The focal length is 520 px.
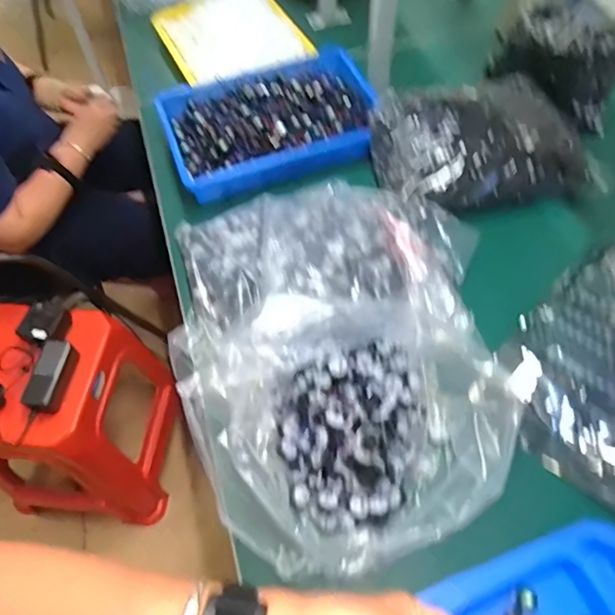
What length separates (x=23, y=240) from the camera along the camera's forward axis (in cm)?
102.5

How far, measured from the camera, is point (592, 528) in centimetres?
55.2

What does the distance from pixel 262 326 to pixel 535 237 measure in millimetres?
535

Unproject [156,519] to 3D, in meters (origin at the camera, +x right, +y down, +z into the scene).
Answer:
(-0.388, 0.544, 1.327)

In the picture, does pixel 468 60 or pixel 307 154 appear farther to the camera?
pixel 468 60

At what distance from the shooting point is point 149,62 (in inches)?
54.92

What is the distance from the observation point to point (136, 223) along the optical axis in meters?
1.396

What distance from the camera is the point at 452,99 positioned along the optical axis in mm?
822

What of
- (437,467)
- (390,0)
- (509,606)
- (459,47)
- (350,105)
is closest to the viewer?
(509,606)

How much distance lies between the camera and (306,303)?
1.804 feet

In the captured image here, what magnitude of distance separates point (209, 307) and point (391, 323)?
25.2 cm

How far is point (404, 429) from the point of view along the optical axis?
0.628m

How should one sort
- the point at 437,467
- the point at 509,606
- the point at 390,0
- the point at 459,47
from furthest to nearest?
the point at 459,47, the point at 390,0, the point at 437,467, the point at 509,606

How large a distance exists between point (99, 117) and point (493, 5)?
0.943 m

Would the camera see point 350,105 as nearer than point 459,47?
Yes

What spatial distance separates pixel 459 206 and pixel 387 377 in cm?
33.7

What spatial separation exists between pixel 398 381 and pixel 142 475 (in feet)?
2.764

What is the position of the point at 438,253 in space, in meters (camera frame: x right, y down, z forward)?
(0.183, -0.075, 0.719)

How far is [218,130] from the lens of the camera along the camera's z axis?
923mm

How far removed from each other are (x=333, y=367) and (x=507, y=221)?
438 millimetres

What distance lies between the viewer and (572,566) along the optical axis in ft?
1.785

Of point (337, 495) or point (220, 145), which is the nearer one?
point (337, 495)

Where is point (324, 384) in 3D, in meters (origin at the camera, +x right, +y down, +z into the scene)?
(0.019, 0.090, 0.604)
